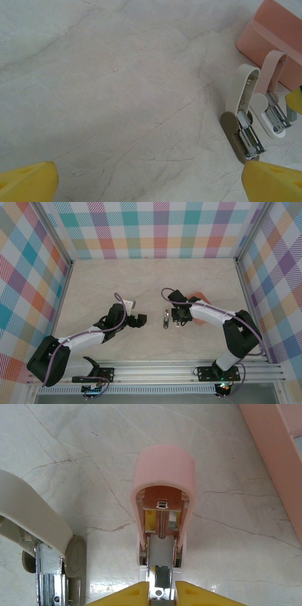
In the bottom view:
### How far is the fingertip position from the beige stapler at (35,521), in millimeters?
64 mm

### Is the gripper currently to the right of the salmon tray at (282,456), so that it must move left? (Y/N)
N

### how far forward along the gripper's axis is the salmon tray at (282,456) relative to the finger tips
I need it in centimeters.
2.7 cm

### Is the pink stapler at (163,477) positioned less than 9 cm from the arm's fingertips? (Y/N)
Y

